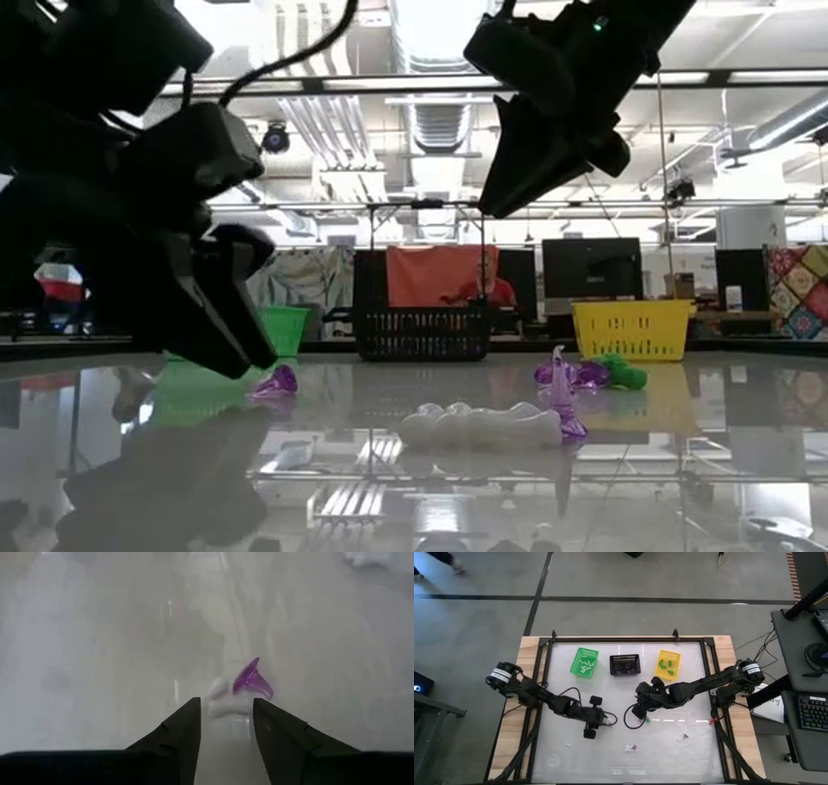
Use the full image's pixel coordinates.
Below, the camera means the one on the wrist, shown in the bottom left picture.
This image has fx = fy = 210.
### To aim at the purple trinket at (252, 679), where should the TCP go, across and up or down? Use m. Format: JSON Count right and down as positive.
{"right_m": 0.016, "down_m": -0.008}

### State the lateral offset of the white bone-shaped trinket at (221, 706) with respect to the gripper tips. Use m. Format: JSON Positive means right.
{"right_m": -0.003}

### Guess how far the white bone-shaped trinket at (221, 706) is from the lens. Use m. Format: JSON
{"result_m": 0.120}

